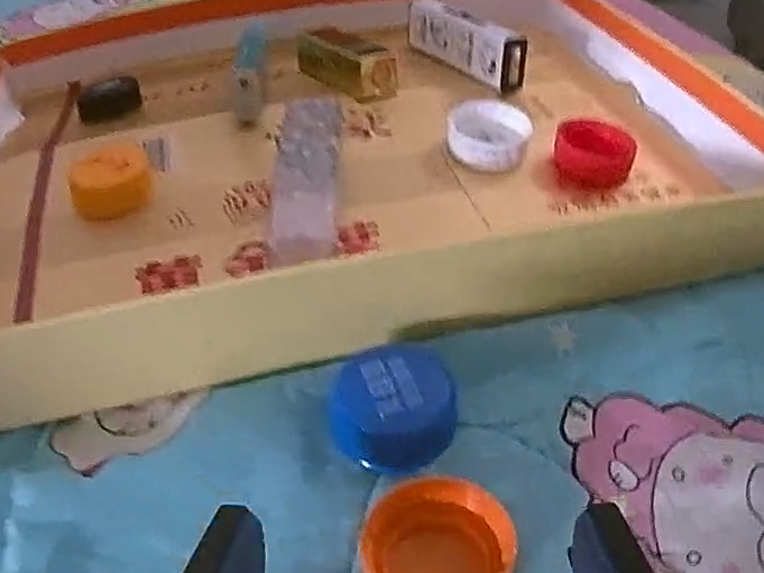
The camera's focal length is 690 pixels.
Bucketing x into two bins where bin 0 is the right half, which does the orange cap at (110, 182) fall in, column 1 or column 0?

column 1

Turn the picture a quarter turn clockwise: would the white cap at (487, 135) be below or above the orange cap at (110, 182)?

below

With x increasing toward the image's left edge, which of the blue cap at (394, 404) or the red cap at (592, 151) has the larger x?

the blue cap

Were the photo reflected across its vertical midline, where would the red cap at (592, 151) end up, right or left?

left

